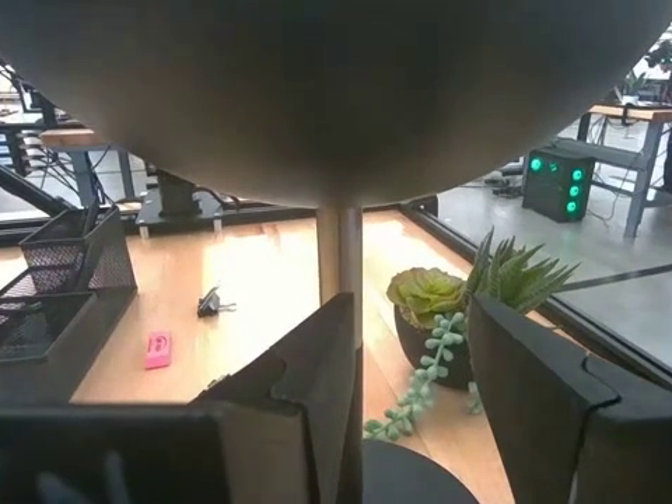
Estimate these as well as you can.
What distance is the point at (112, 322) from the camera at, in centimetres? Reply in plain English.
Looking through the camera, the point at (112, 322) is about 47.6 cm away.

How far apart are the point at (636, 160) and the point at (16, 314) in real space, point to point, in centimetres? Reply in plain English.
From the point at (636, 160) to the point at (16, 314) it is 310.1 cm.

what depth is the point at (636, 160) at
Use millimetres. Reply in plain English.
The point at (636, 160) has a depth from the camera of 2612 mm.

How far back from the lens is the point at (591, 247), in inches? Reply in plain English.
The depth of the point at (591, 247) is 102.1 in.

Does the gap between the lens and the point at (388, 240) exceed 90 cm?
nope

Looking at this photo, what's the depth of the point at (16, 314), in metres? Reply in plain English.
The camera sees the point at (16, 314) at a depth of 0.421 m.

